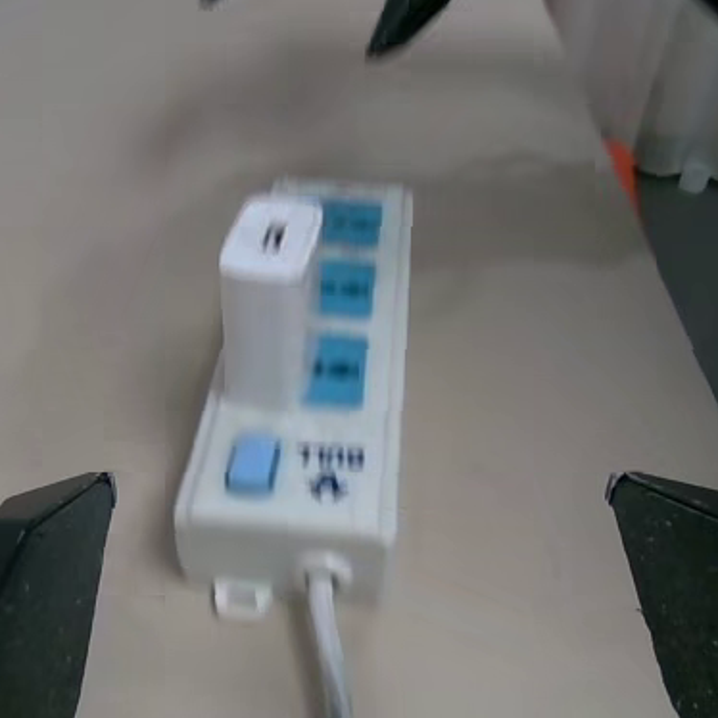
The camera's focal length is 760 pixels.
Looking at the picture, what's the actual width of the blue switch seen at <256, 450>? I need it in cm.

1.2

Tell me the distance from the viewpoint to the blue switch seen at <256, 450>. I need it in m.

0.199

